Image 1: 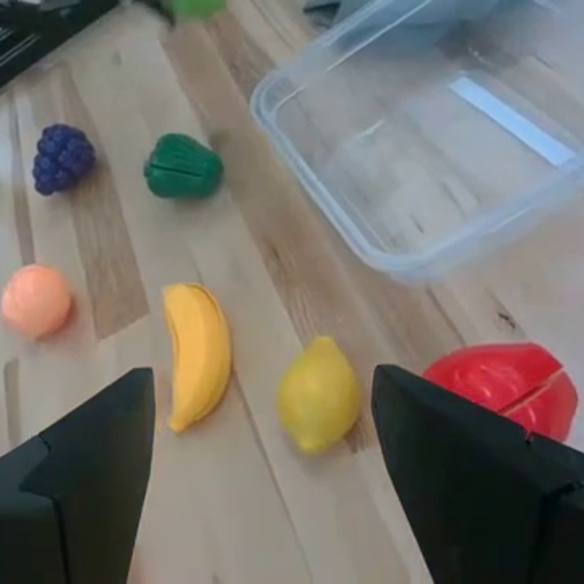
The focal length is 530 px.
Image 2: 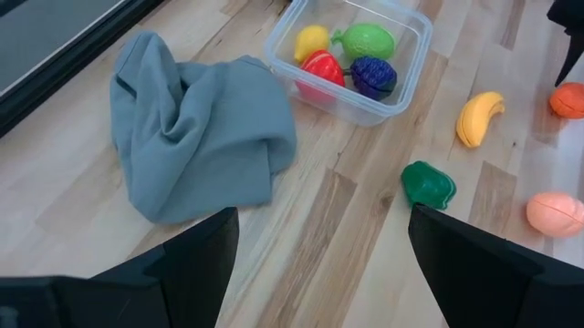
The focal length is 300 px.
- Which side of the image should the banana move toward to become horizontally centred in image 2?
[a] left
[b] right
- a
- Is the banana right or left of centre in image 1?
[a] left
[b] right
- a
